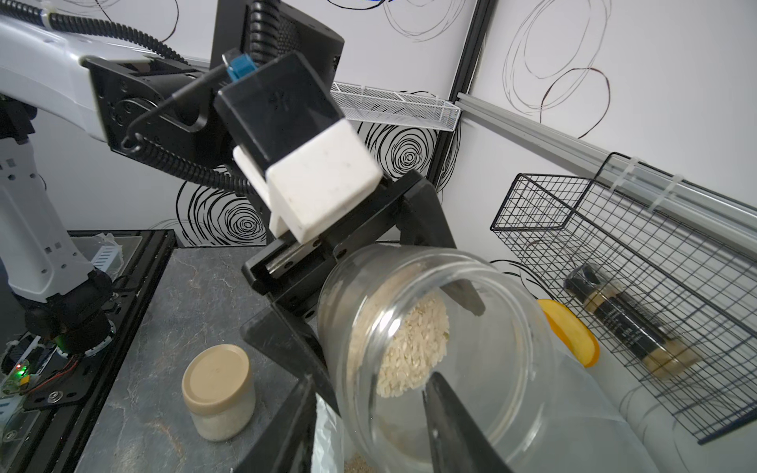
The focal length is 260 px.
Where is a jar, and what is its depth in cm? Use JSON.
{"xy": [217, 381], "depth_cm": 34.8}
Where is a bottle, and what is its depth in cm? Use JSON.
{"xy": [663, 353], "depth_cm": 23.0}
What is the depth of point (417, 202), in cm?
14.8
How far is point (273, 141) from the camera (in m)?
0.07
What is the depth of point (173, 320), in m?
0.52
